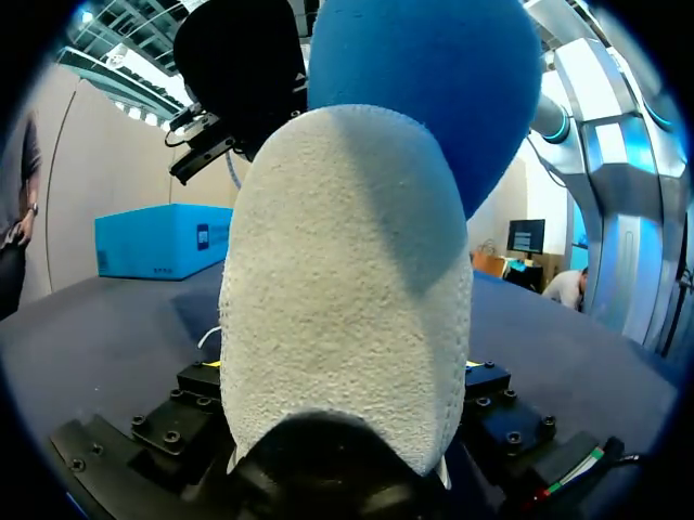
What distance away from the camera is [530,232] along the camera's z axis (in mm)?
1805

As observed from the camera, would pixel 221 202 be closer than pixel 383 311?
No

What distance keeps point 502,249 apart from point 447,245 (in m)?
2.852

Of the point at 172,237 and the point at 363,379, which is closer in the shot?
the point at 363,379

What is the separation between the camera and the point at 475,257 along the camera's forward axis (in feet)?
5.236

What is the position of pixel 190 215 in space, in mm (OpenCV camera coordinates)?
(-300, -98, 364)

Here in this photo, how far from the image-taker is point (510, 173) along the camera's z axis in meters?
2.102

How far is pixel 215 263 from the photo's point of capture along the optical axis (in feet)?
1.619

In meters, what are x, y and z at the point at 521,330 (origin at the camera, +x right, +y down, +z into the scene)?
(0.192, 0.072, 0.189)

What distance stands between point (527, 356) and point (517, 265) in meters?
2.383

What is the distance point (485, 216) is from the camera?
2.075 m

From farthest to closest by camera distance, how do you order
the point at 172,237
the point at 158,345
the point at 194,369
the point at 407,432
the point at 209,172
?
the point at 209,172 → the point at 172,237 → the point at 158,345 → the point at 194,369 → the point at 407,432

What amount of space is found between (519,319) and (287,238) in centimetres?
29.8

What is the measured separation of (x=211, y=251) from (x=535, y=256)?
2766mm

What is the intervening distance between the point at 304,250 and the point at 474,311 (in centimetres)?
27.8

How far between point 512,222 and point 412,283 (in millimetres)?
2895

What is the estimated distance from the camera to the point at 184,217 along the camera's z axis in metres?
0.344

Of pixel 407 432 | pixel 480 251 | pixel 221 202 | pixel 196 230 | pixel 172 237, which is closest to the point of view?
pixel 407 432

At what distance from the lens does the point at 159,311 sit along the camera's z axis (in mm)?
210

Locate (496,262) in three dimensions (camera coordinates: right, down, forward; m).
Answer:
(1.194, -0.021, 1.535)

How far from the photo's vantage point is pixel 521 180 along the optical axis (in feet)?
7.125

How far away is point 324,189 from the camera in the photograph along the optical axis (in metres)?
0.043

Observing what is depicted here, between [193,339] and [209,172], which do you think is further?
[209,172]
